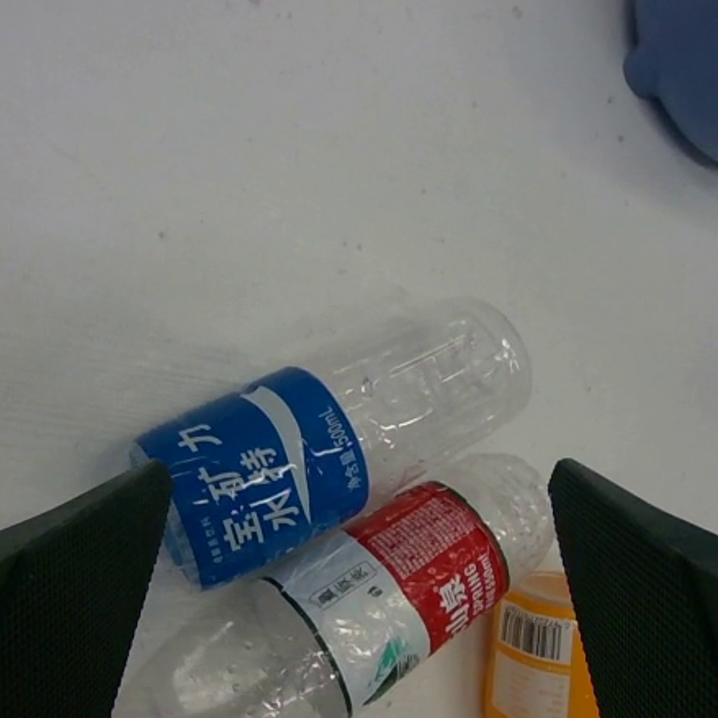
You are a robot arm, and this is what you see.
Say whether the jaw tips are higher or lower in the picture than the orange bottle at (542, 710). higher
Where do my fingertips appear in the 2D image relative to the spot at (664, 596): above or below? above
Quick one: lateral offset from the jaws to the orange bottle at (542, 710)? right 7.8cm
